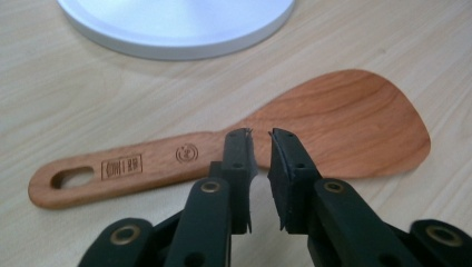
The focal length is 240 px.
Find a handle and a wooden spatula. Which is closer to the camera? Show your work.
Handle: pixel (143, 166), depth ≈ 12.4 cm
Wooden spatula: pixel (353, 119), depth ≈ 14.6 cm
Comparison: 12.4 < 14.6
Closer: handle
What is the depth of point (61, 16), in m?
0.184
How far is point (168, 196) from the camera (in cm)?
12.4
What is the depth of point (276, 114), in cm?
14.7
